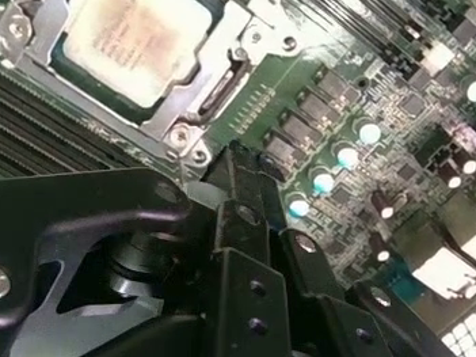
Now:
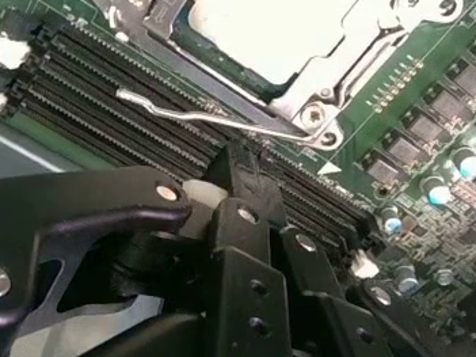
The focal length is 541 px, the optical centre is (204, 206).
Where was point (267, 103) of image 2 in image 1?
[139, 125]
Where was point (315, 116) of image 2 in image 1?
[182, 136]
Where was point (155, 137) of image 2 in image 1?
[42, 152]
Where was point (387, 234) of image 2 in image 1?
hidden
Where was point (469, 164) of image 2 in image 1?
[321, 181]
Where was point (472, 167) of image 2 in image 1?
[325, 184]
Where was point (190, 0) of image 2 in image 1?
[64, 33]
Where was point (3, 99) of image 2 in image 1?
out of view
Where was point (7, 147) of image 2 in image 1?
out of view
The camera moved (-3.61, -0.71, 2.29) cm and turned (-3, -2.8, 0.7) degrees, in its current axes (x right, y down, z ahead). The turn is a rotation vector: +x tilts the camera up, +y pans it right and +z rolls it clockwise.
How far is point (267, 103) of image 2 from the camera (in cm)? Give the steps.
Same point in image 1: (139, 125)
Lens distortion: small
Corrected for the turn = (139, 125) rotated by (3, 2.8, -0.7) degrees = (164, 97)
Parallax in x = 164 - 267 = -103 px
Pixels from centre = 164 - 204 = -40 px
Depth = (focal length × move right - pixels from centre × move ahead) / parallax = (541 × (-3.61) - (-40) × 2.29) / (-103) = (-1953.01 - (-91.6)) / (-103) = -1861.41 / (-103) = 18.1 cm
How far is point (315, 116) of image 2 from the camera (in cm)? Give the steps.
Same point in image 1: (182, 136)
Lens distortion: small
Corrected for the turn = (182, 136) rotated by (3, 2.8, -0.7) degrees = (207, 107)
Parallax in x = 207 - 315 = -108 px
Pixels from centre = 207 - 204 = 3 px
Depth = (focal length × move right - pixels from centre × move ahead) / parallax = (541 × (-3.61) - 3 × 2.29) / (-108) = (-1953.01 - 6.87) / (-108) = -1959.88 / (-108) = 18.1 cm
